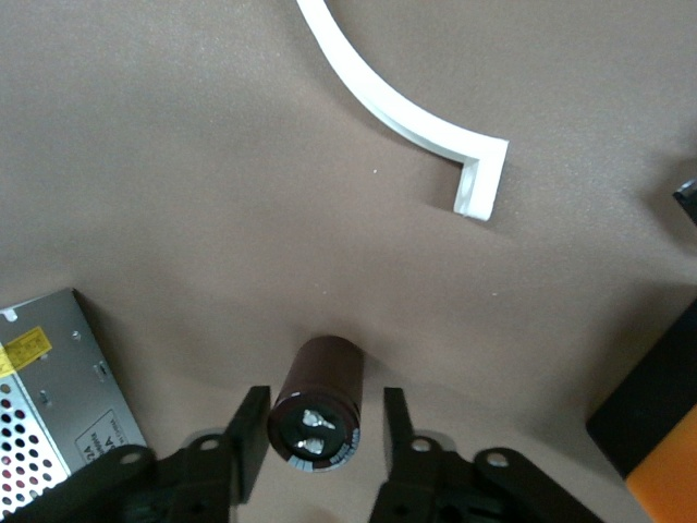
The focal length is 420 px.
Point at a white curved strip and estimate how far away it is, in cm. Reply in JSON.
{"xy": [403, 109], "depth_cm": 12.9}
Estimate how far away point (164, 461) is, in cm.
11.8
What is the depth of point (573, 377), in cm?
17.0
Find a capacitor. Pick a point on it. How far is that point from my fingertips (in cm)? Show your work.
Where the fingertips would meet: at (325, 425), depth ≈ 16.4 cm
Capacitor: at (317, 404), depth ≈ 13.0 cm
Ahead = object depth - fingertip depth = 13.0 - 16.4 = -3.4 cm
Right of the fingertips ≈ 0.0 cm
Down from the fingertips ≈ -2.0 cm
Total distance = √(ahead² + right² + down²) = √((-3.4)² + 0.0² + (-2.0)²) = 3.9 cm
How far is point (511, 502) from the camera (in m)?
0.095
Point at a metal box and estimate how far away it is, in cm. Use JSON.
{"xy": [49, 381], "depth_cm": 15.4}
